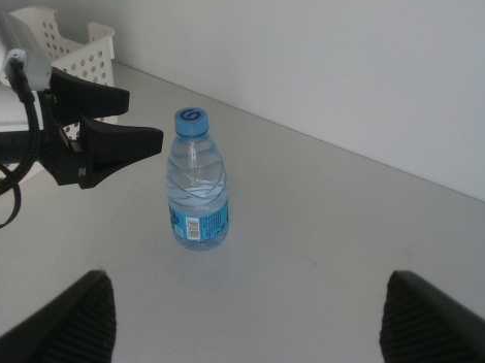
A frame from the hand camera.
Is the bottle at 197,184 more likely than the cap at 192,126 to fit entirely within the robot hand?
no

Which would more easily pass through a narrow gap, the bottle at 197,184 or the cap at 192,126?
the cap

